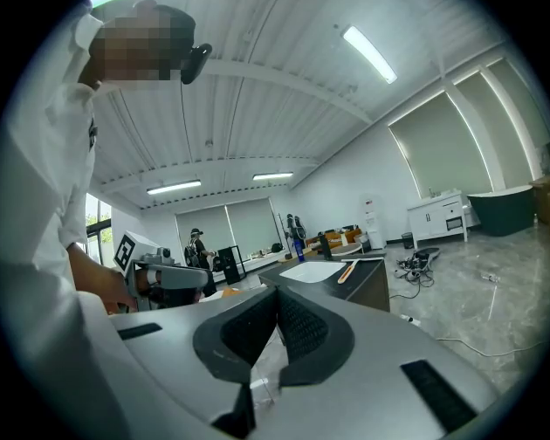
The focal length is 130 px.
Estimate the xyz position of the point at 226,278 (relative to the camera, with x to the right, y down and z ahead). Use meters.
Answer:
(-1.455, 1.764, 3.622)

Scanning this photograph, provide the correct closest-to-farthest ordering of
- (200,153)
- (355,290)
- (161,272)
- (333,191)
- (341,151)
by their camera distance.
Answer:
(161,272) → (355,290) → (200,153) → (341,151) → (333,191)

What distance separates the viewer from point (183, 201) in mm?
4011

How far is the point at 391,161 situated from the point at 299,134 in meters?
2.186

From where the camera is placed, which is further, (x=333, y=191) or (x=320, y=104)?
(x=333, y=191)

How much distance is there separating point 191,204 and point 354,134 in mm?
5298

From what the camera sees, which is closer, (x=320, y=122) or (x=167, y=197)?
(x=320, y=122)

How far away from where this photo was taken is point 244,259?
468.8 cm

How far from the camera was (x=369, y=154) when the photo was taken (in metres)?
2.625

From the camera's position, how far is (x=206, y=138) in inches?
76.82

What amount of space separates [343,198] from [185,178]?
4.339 meters

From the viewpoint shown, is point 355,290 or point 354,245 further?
point 354,245

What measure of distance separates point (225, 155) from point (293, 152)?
173.0cm

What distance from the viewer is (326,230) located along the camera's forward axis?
4.449 metres

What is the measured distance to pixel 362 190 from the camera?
3041mm

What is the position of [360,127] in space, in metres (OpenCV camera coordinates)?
(2.021, -2.186, 2.406)

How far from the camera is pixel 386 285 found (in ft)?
1.888

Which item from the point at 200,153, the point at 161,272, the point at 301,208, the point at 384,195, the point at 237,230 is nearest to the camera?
the point at 161,272

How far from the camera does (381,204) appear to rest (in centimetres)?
268.3

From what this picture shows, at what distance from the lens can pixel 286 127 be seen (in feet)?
7.521

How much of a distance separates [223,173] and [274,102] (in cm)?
223.4

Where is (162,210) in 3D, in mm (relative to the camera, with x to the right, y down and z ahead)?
(-3791, -319, 3674)

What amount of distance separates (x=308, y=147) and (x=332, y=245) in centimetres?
273.0
